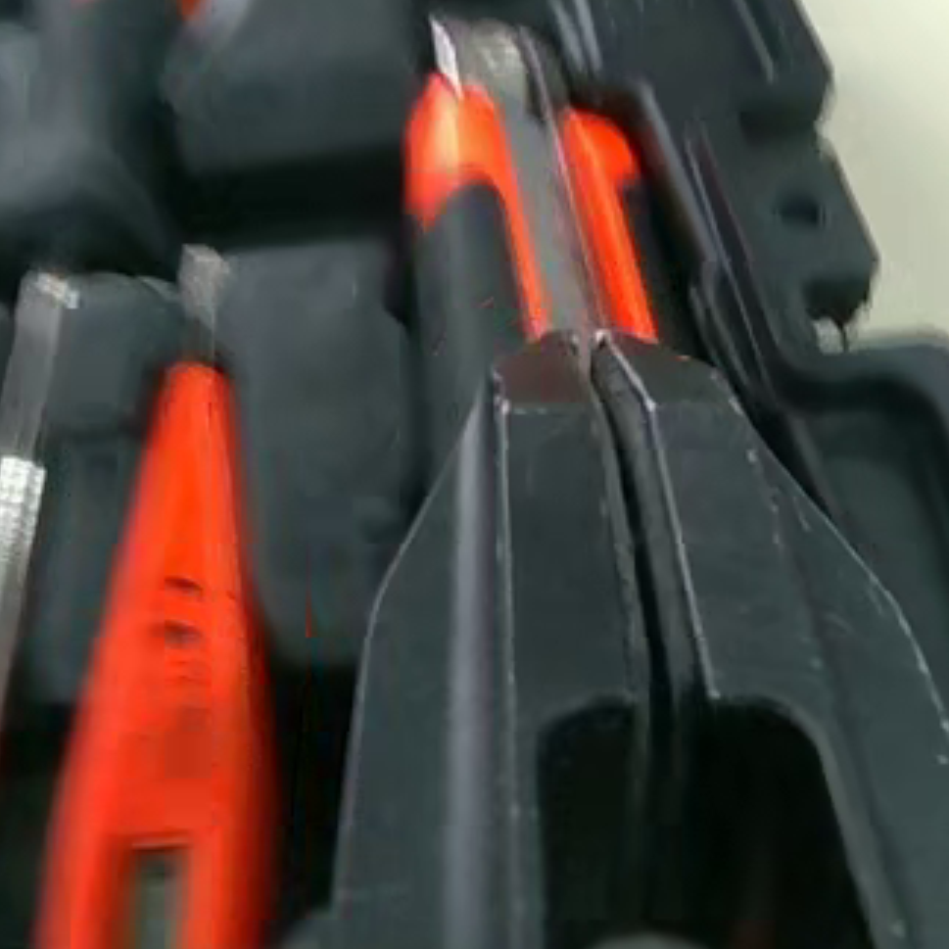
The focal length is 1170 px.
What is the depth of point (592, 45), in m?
0.151
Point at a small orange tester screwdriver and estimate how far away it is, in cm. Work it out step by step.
Location: (154, 688)
Edge pixels: (89, 684), (273, 709)
Apparent span = √((273 - 89)² + (709 - 684)²) = 186 px
True span ≈ 1.7 cm
Distance from the camera = focal length × true span / apparent span = 1170 × 1.7 / 186 = 10.7 cm
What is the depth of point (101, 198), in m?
0.145
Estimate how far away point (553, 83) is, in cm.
14.4
